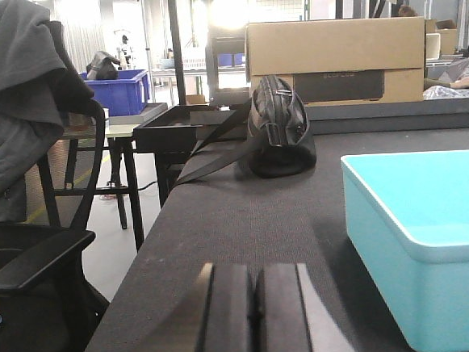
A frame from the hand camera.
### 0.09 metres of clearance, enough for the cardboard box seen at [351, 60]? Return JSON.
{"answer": false}

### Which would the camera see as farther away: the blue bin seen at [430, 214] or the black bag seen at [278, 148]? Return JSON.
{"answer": "black bag"}

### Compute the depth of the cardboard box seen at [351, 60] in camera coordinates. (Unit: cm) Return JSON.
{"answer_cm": 108.1}

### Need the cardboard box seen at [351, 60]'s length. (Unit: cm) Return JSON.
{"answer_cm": 46.7}

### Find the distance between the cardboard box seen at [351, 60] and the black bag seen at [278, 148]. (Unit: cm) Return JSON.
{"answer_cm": 45.4}

